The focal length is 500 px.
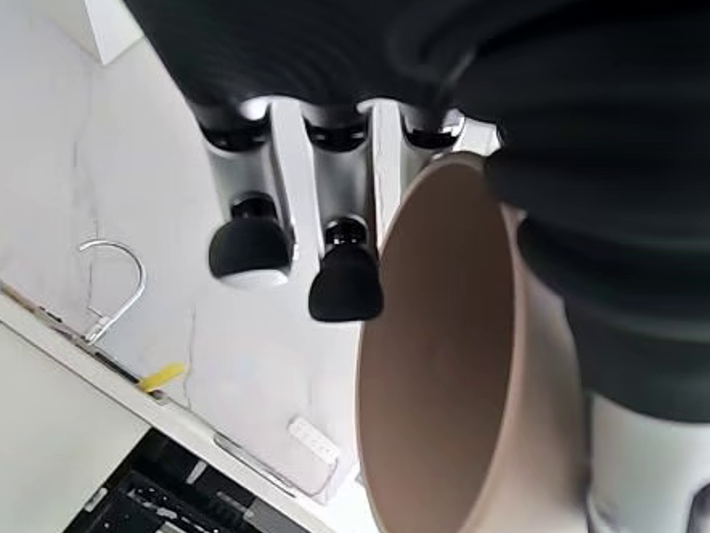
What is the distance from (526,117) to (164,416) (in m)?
1.31

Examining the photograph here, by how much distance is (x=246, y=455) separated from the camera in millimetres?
1344

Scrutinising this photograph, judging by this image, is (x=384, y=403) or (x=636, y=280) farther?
(x=384, y=403)

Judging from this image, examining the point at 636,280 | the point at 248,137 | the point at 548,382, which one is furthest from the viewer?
the point at 248,137

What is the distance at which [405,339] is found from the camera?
166mm

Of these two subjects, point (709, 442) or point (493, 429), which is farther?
point (493, 429)

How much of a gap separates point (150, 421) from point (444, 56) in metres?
1.31

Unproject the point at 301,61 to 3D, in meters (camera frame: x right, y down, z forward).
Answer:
(-0.008, -0.032, 0.085)

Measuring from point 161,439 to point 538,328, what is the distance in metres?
1.32

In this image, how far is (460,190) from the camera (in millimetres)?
132

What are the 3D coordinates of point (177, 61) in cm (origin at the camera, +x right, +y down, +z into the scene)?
(-2.8, -3.3, 9.2)

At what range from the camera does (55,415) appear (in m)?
1.19

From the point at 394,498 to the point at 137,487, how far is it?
4.143 ft

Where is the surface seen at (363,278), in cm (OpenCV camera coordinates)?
(0.2, 0.4, 14.0)

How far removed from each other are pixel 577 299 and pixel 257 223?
93mm

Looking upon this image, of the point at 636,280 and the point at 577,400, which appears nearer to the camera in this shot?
the point at 636,280

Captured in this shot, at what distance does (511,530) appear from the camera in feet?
0.30

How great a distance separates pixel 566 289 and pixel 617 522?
47mm

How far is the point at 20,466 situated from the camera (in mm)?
1157

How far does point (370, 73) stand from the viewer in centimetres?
8.5

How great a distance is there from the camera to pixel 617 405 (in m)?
0.07

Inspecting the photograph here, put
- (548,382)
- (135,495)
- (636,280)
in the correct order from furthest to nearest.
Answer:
(135,495)
(548,382)
(636,280)

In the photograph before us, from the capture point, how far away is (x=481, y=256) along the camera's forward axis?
14.5 centimetres
